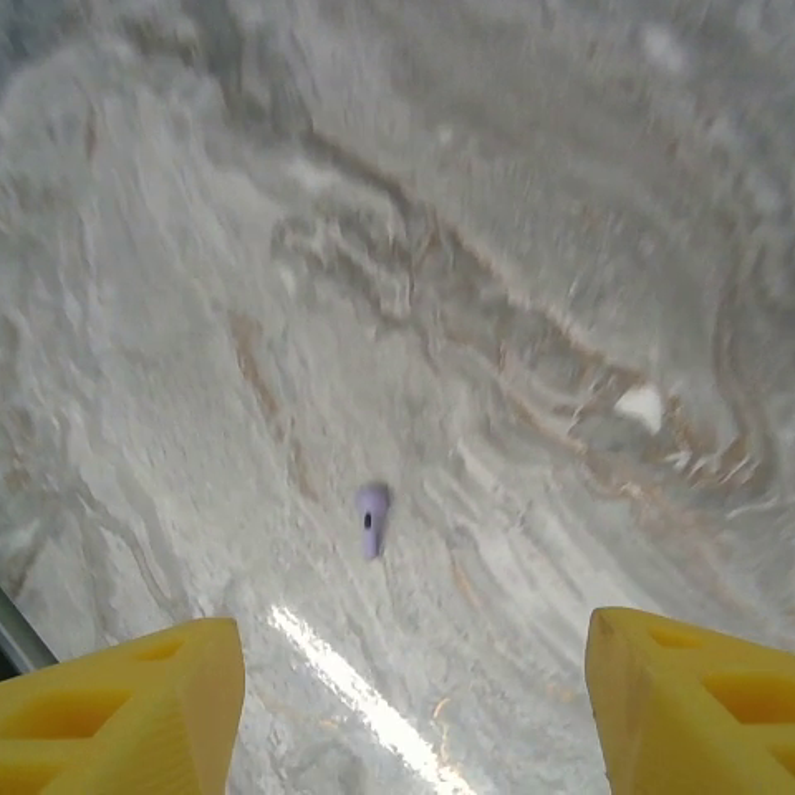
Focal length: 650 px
Question: Let me know the depth of the loose lilac earbud at column 373, row 519.
Answer: Depth: 307 mm.

Question: In which lateral direction, left or right, does the loose lilac earbud at column 373, row 519 sit relative to the gripper?
Answer: Looks like left.

